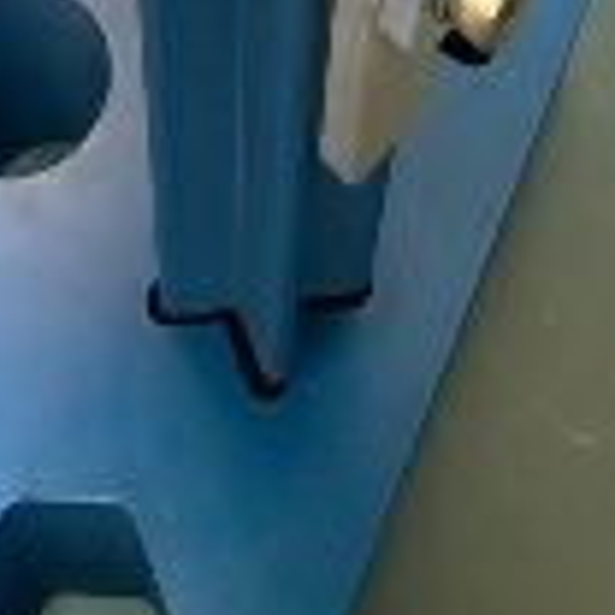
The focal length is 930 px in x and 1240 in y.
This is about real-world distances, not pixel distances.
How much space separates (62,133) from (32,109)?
1.1 centimetres

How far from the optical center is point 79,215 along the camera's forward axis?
0.20 m

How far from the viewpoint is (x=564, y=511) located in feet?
0.78

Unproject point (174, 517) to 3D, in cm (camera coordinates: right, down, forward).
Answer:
(-2.6, 3.0, 17.8)

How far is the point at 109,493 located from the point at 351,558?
0.05m

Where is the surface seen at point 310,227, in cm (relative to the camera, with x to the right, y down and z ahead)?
(0.0, -1.1, 16.7)

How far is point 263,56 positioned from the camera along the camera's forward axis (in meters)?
0.13

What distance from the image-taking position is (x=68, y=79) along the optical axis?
240mm

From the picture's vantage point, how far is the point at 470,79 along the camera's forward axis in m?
0.22

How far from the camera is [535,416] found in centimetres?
24.7

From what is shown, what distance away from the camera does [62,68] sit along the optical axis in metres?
0.24

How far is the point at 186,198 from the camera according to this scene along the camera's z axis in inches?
6.24

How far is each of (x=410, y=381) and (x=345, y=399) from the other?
0.045 ft

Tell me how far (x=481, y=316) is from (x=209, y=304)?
9.9cm

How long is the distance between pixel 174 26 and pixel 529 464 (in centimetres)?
14.4

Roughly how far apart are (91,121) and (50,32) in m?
0.03

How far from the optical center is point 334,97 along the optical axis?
5.00 inches

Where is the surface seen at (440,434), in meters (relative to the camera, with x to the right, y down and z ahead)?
(0.033, 0.024, 0.243)
